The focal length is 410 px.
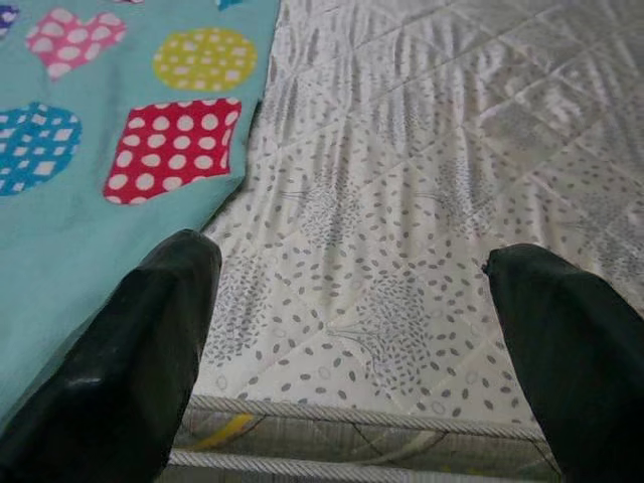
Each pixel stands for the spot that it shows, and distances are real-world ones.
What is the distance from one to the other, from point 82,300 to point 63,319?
0.020 meters

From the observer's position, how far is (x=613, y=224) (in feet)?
1.447

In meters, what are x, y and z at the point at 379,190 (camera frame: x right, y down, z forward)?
(0.062, -0.051, 0.442)

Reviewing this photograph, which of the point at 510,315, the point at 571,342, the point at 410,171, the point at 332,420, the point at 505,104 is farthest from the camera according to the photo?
the point at 505,104

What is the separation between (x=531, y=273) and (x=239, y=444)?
315mm

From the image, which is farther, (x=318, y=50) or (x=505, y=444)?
(x=318, y=50)

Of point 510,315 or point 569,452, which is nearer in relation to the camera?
point 569,452

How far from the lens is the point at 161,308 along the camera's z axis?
0.066 metres

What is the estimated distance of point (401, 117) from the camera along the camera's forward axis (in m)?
0.503

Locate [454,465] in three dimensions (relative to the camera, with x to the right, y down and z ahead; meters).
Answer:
(0.108, 0.187, 0.337)

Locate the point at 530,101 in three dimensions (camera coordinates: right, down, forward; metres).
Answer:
(0.273, -0.180, 0.537)

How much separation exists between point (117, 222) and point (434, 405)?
33.0cm

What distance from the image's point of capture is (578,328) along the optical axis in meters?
0.068

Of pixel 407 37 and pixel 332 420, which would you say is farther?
pixel 407 37

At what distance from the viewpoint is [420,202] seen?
1.437 feet

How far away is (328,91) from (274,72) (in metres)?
0.076

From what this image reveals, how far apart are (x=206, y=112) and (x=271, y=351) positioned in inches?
11.35

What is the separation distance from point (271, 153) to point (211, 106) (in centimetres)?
9.6

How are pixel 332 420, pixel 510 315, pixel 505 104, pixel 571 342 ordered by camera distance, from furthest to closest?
pixel 505 104
pixel 332 420
pixel 510 315
pixel 571 342

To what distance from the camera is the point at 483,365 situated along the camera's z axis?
353mm

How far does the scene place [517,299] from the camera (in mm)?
89

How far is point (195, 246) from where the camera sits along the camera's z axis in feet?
0.294

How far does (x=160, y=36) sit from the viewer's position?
21.56 inches
